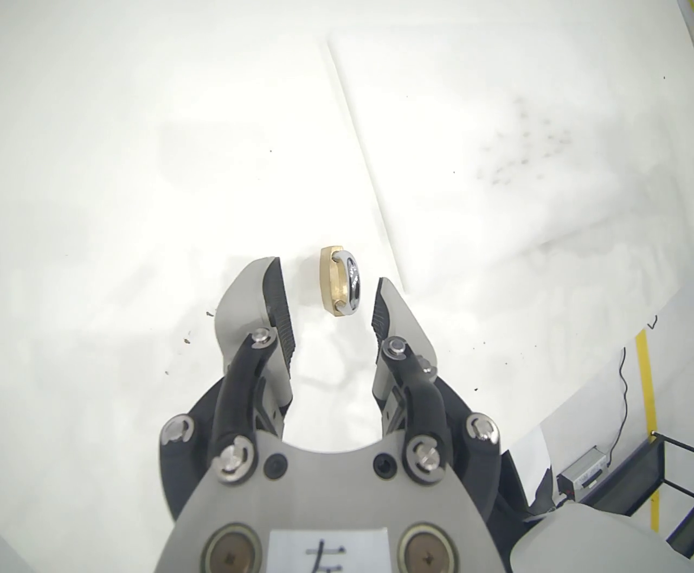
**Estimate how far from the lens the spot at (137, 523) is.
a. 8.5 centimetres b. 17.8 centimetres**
b

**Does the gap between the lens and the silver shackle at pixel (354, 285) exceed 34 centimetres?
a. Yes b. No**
b

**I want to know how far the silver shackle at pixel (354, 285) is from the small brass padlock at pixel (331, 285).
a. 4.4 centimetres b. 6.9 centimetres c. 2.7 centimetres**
c

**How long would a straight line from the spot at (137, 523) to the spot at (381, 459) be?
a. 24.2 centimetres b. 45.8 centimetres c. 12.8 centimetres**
a

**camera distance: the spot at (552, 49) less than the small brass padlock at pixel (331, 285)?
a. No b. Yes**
a

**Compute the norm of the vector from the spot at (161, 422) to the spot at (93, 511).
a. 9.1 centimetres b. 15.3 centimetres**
a

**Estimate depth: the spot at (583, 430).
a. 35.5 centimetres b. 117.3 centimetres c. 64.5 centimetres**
b

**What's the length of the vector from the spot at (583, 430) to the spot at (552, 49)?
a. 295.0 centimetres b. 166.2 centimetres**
b

